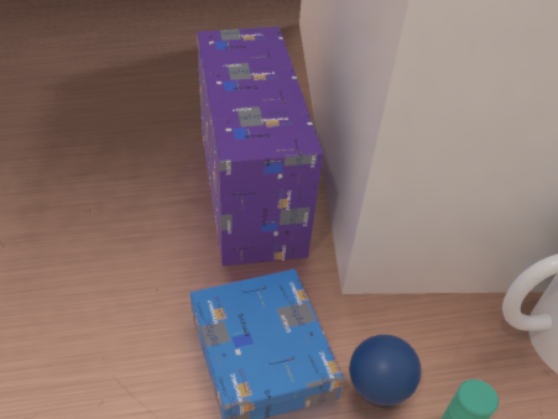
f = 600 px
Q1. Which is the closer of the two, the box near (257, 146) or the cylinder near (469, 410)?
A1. The cylinder sits closer.

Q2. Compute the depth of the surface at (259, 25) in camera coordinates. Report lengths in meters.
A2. It's about 0.690 metres away.

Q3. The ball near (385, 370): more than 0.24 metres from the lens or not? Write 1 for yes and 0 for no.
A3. 1

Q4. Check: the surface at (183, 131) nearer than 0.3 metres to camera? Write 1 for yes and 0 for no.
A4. 0

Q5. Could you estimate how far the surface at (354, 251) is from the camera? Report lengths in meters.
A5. That's 0.395 metres.

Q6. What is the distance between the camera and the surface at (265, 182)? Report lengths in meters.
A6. Somewhere near 0.387 metres.

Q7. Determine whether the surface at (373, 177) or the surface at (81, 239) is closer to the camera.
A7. The surface at (373, 177) is closer to the camera.

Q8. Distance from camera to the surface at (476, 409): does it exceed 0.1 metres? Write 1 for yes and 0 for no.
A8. 1

